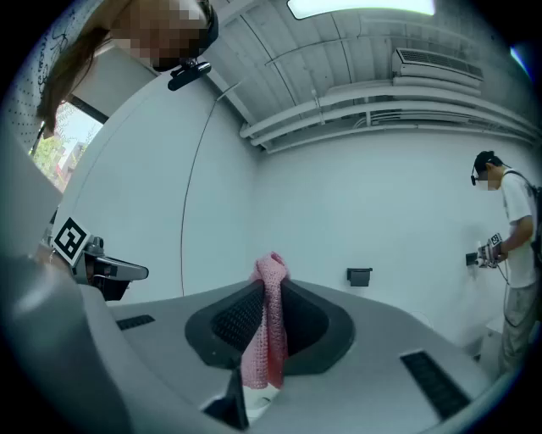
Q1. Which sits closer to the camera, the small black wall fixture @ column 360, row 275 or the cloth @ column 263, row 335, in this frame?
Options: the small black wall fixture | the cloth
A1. the cloth

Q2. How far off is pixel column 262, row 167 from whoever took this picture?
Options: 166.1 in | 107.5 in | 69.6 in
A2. 69.6 in

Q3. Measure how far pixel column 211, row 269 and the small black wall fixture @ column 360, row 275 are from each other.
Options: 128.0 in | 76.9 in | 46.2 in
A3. 46.2 in

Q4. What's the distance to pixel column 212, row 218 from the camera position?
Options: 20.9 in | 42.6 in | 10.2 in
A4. 42.6 in

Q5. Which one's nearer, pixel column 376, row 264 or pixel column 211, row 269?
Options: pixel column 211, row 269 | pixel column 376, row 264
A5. pixel column 376, row 264

